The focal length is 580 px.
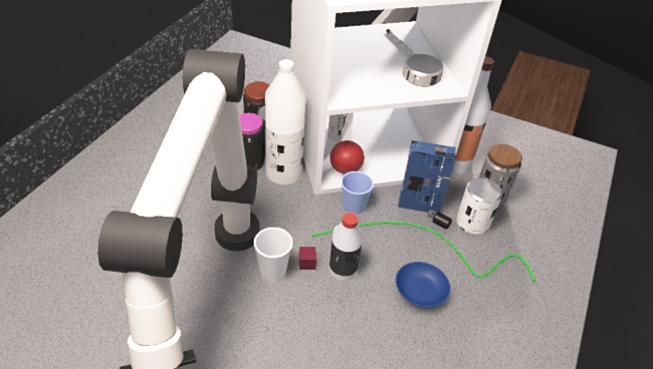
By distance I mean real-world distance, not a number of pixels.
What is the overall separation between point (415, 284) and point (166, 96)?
864mm

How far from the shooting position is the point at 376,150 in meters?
1.467

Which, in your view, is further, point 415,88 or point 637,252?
point 637,252

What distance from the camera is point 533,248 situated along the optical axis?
129.6 cm

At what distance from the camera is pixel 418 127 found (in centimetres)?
154.3

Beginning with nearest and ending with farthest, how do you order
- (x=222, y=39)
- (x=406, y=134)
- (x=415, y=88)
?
(x=415, y=88), (x=406, y=134), (x=222, y=39)

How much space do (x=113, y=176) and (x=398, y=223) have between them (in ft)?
2.226

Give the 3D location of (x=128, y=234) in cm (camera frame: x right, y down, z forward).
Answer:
(-23.0, 5.8, 66.3)

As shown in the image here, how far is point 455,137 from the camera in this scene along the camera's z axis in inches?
52.68

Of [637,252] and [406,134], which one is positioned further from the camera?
[637,252]

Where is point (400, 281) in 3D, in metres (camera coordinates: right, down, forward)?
(0.148, 0.195, 1.193)

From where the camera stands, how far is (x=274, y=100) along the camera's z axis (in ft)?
3.994

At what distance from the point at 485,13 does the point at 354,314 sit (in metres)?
0.637

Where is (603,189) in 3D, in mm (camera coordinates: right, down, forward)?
(662, 10, 1443)

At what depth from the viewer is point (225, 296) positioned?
1150 mm

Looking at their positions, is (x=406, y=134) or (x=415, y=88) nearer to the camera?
(x=415, y=88)

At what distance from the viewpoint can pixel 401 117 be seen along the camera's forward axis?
1.569m

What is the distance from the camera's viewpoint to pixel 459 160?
4.660 ft

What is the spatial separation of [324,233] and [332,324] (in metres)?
0.223

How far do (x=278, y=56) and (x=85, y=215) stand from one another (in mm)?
784

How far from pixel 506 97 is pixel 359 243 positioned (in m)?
1.866

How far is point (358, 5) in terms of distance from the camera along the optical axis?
103.6cm

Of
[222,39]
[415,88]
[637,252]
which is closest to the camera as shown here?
[415,88]
